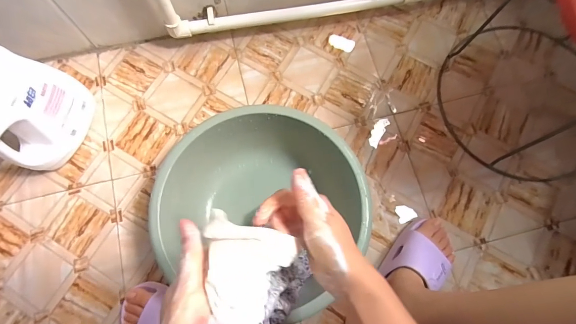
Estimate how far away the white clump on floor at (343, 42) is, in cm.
70.1
